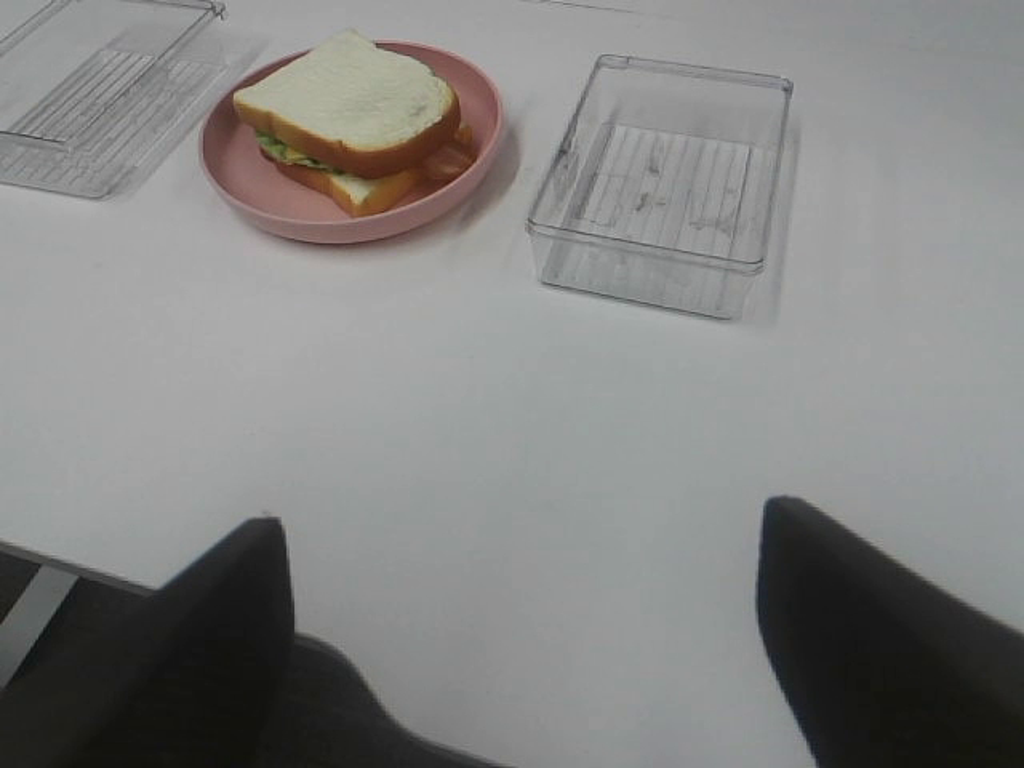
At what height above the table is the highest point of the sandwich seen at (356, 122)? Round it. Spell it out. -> Five centimetres.
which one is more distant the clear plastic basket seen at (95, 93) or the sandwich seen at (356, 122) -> The clear plastic basket.
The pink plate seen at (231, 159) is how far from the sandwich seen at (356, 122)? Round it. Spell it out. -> Ten centimetres.
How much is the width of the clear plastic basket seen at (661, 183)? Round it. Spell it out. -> Fifteen centimetres.
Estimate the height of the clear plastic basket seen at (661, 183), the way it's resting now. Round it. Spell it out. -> Four centimetres.
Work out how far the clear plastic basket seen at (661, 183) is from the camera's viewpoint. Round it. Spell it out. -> Fifty-four centimetres.
